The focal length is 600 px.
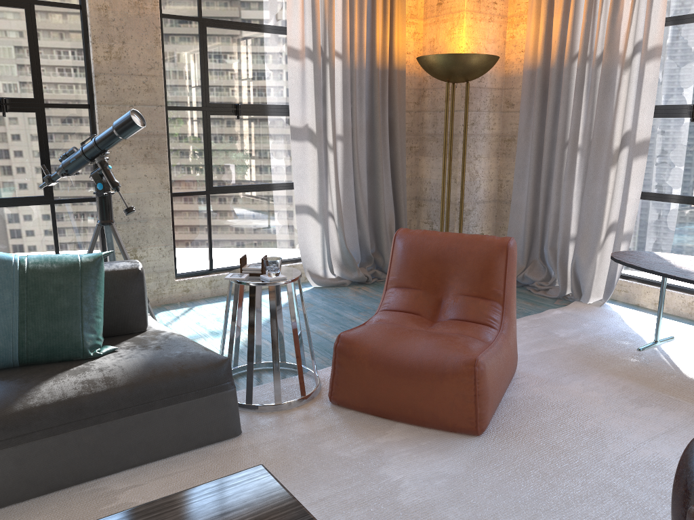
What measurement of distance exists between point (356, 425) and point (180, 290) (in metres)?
2.33

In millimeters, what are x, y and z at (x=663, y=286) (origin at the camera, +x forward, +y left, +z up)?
(3637, -1913, -162)

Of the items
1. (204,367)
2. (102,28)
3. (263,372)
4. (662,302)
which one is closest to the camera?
(204,367)

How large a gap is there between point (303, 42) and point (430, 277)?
7.90ft

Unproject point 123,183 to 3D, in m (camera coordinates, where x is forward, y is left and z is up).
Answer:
(4.19, 1.55, 0.53)

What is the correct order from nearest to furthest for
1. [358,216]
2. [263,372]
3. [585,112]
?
[263,372], [585,112], [358,216]

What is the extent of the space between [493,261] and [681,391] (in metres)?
1.16

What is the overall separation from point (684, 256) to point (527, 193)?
1459 millimetres

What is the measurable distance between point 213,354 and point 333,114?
271cm

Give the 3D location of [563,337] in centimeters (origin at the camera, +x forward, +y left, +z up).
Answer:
(383, -138, -49)

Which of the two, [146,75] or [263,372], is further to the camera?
[146,75]

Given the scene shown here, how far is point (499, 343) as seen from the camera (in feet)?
9.51

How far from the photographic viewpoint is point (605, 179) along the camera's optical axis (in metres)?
4.33

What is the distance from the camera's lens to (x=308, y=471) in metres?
2.34

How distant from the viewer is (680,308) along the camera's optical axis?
430 centimetres

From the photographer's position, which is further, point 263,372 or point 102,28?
point 102,28

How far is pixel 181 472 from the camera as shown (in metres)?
2.32

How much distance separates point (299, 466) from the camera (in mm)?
2372

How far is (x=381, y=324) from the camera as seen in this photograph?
2972 mm

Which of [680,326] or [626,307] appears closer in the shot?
[680,326]

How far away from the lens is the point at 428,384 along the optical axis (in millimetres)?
2633

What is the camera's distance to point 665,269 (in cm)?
341

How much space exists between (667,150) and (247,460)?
365cm
